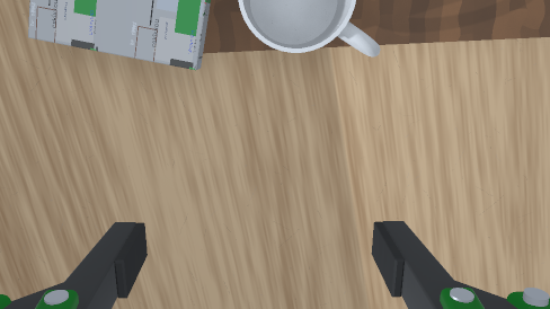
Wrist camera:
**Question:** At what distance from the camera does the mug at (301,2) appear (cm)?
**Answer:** Approx. 39 centimetres.

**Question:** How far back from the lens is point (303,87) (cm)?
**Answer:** Approx. 42 centimetres.

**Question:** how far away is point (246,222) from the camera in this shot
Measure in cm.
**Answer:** Approx. 45 centimetres.

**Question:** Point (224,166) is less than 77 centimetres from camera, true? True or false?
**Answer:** True.

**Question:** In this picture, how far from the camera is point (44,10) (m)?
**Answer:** Approx. 0.37 metres.

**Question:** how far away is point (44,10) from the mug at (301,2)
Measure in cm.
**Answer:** Approx. 21 centimetres.

